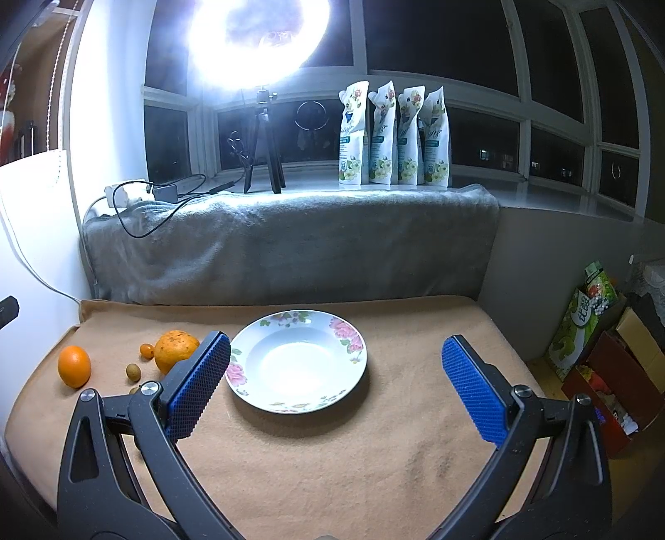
camera-to-plate at pixel column 249, row 376 distance: 28.2 cm
farther from viewpoint point column 205, row 95 vs point column 411, row 308: point column 205, row 95
point column 285, row 160 camera depth: 110.2 cm
lens-to-point column 197, row 430 distance: 21.2 cm
sensor-to-point column 382, row 100 distance: 46.4 cm
estimated 3D distance, the plate at pixel column 249, row 376 to point column 322, row 302: 17.6 cm
additional distance point column 322, row 302 beyond point column 241, row 440: 20.8 cm
real distance point column 205, row 95 to point column 411, row 308: 119.0 cm
